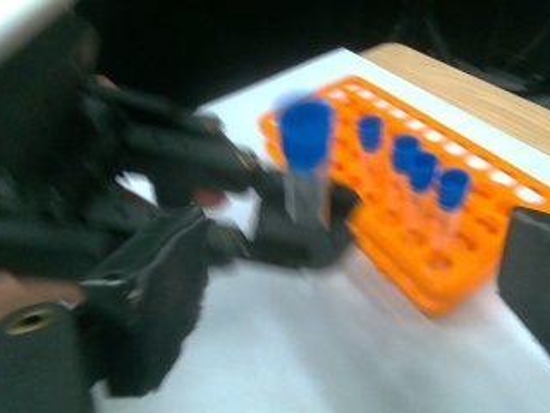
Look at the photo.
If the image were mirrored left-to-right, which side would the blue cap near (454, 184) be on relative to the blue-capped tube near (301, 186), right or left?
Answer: left
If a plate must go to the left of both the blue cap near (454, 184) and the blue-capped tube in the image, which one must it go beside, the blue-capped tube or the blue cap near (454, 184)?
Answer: the blue-capped tube
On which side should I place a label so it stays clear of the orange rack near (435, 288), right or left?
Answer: left
